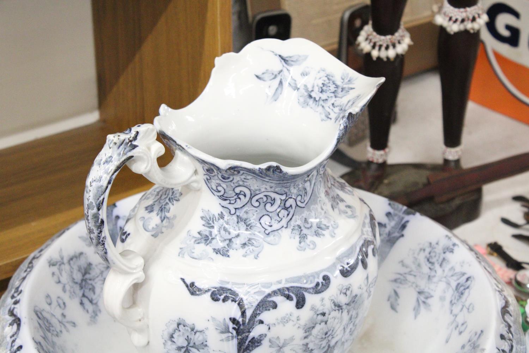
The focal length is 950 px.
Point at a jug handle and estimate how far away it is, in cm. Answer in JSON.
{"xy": [95, 213], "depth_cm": 78.7}
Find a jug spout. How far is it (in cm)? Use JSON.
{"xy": [270, 108], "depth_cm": 93.1}
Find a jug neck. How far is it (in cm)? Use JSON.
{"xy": [264, 191], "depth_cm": 83.0}
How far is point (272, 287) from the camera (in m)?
0.827
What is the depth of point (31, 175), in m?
1.272
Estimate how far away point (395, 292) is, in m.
1.030
